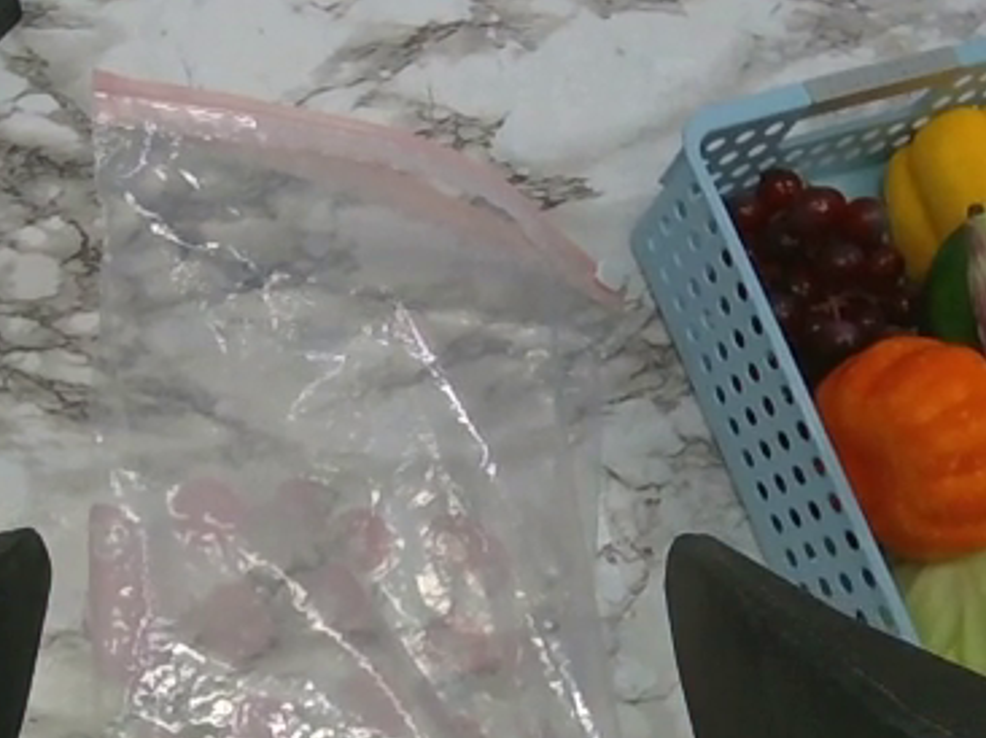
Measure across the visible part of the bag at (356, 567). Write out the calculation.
Real span ~ 20.6 cm
Edge pixels: (92, 590), (594, 547)
Span in pixels = sqrt((594 - 92)**2 + (590 - 547)**2) = 504 px
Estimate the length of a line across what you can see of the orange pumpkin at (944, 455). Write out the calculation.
Real span ~ 8.0 cm
Edge pixels: (893, 339), (985, 548)
Span in pixels = sqrt((985 - 893)**2 + (548 - 339)**2) = 228 px
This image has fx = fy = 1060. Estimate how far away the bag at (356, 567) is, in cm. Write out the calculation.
Distance = focal length * real span / span in pixels = 1060 * 20.6 / 504 = 43.3 cm
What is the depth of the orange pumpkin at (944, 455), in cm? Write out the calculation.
Distance = focal length * real span / span in pixels = 1060 * 8.0 / 228 = 37.2 cm
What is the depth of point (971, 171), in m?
0.464
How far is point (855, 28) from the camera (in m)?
0.558
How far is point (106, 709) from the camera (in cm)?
39.6
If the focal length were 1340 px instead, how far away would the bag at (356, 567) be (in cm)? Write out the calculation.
Distance = focal length * real span / span in pixels = 1340 * 20.6 / 504 = 54.8 cm
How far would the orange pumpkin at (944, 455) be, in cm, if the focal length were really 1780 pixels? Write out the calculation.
Distance = focal length * real span / span in pixels = 1780 * 8.0 / 228 = 62.5 cm
